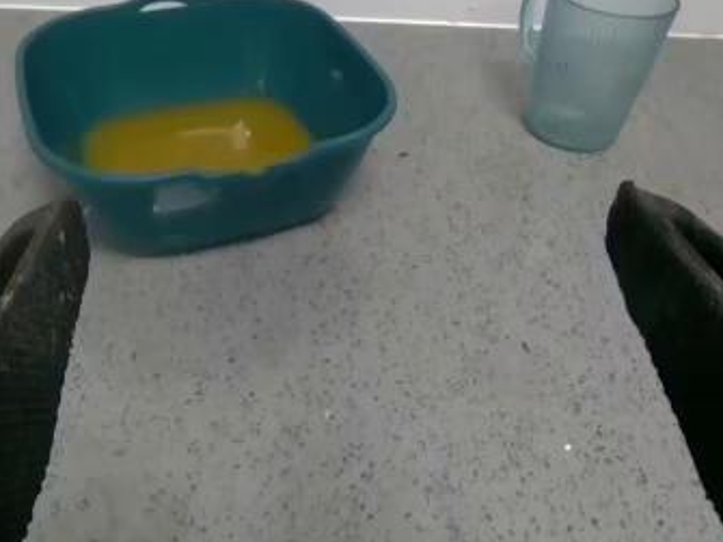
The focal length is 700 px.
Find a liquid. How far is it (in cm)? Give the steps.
Position in the image: (229, 134)
Opposite edges: (84, 137), (306, 132)
Size in the image = sqrt((306 - 84)^2 + (137 - 132)^2) = 222 px
True size: about 15.7 cm
Depth = focal length * true size / size in the image = 700 * 15.7 / 222 = 49.5 cm
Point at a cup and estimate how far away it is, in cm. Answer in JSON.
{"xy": [575, 72], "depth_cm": 47.3}
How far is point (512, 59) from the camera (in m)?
0.620
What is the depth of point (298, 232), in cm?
43.6
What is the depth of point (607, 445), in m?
0.327
